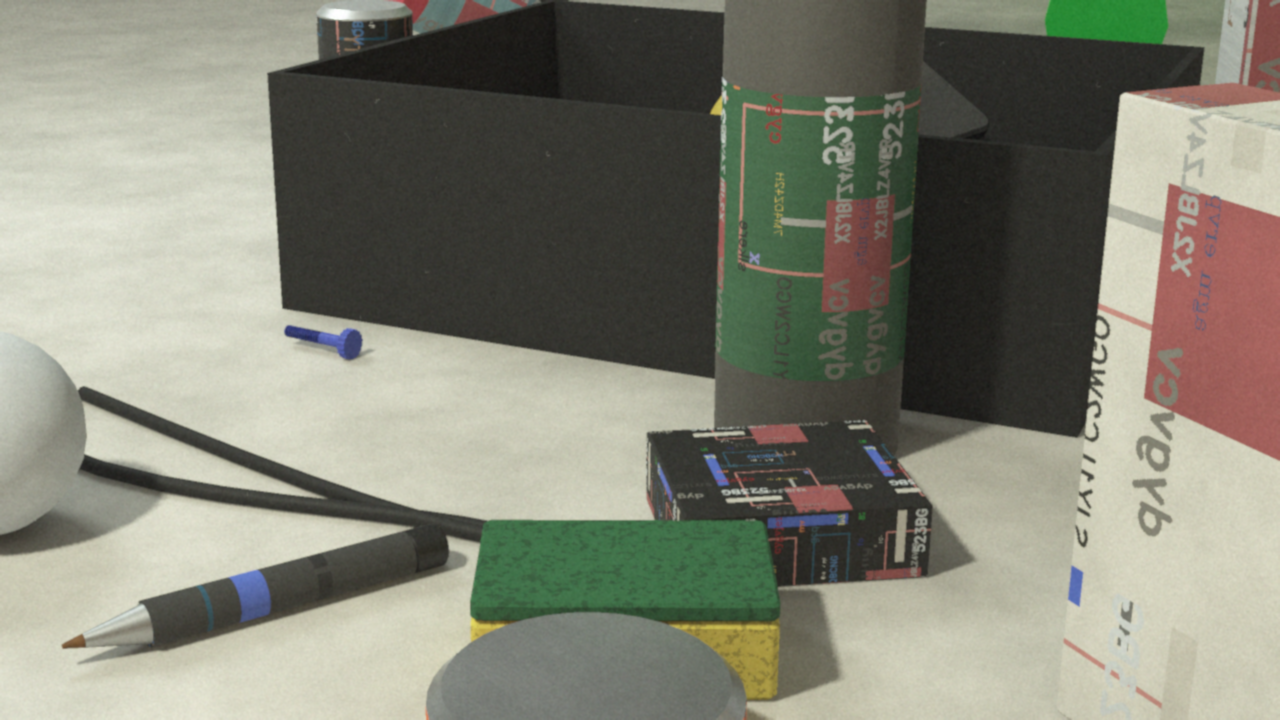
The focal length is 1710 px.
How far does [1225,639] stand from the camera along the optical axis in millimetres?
439

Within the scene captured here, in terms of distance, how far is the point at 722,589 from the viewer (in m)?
0.51

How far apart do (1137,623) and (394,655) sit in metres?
0.22

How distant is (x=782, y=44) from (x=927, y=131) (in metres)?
0.29

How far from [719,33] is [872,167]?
0.43 meters

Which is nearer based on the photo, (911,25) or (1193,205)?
(1193,205)

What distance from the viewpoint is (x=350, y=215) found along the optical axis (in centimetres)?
83.1

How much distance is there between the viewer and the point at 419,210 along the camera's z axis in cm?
81.4

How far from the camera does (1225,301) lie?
1.386 feet

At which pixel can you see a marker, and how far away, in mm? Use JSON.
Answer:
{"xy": [270, 589], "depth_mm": 551}

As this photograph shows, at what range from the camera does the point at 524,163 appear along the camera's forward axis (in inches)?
30.79

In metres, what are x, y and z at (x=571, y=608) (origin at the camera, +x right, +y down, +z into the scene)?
(-0.020, 0.073, 0.498)

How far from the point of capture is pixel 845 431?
25.20 inches

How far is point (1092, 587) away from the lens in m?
0.48

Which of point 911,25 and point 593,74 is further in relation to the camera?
point 593,74

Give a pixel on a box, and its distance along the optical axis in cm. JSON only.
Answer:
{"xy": [799, 495], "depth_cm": 58.4}

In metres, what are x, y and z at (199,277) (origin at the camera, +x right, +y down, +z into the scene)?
(-0.237, -0.044, 0.917)

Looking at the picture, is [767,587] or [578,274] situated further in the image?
[578,274]

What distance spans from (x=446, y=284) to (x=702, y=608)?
357 millimetres
